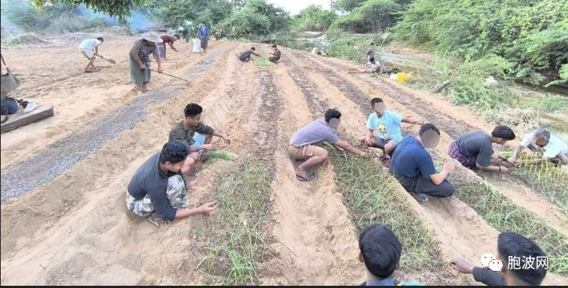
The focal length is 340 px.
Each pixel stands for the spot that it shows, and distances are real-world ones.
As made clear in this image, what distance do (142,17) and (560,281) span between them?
28213mm

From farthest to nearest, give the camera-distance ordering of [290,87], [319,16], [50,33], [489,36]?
1. [319,16]
2. [50,33]
3. [489,36]
4. [290,87]

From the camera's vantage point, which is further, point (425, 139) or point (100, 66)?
point (100, 66)

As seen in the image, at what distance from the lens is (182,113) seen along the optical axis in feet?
22.6

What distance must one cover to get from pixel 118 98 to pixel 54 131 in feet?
6.74

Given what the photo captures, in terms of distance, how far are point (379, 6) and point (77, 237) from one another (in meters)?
29.2

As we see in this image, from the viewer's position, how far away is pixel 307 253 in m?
3.21

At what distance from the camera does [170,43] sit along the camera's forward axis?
12.7 metres

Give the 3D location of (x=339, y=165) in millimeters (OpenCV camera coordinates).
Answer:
(743, 294, 4637)

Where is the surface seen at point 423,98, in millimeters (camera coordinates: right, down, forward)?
(3691, -1211, 9156)

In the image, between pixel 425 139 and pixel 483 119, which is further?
pixel 483 119

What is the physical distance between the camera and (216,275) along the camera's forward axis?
2.71 meters

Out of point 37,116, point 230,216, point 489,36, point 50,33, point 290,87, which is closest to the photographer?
point 230,216

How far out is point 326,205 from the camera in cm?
394

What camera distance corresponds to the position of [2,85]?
179 centimetres

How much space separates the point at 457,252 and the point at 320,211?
4.63 ft

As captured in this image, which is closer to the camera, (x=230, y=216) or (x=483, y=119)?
(x=230, y=216)

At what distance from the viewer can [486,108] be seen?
8.05 meters

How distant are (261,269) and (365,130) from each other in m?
4.37

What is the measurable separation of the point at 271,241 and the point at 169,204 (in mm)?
983

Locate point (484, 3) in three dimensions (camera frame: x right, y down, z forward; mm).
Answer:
(8093, -5669, 13914)

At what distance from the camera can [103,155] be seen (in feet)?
15.0

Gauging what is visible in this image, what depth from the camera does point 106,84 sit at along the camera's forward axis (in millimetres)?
8672
